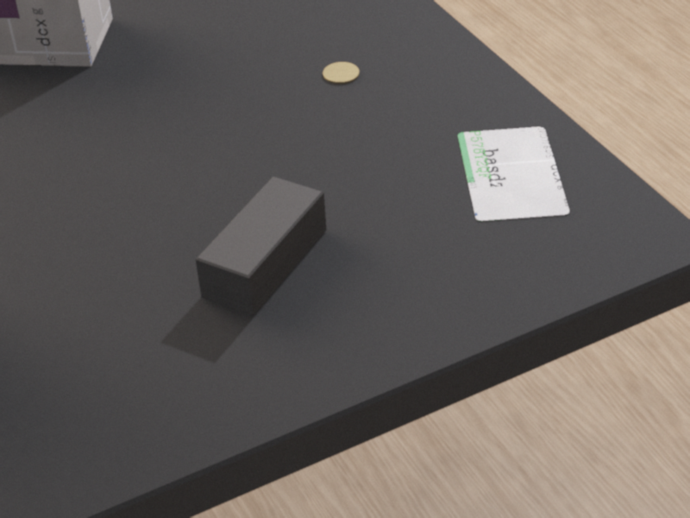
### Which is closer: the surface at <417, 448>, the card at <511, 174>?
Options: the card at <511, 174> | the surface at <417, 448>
the card at <511, 174>

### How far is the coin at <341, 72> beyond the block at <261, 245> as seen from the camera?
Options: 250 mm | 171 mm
171 mm

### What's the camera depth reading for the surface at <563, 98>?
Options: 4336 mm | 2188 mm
2188 mm

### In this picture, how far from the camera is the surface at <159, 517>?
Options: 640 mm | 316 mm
640 mm

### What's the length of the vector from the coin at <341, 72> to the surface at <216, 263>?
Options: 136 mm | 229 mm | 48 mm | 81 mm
229 mm

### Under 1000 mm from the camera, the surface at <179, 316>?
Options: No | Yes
Yes

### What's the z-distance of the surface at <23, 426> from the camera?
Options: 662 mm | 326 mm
662 mm

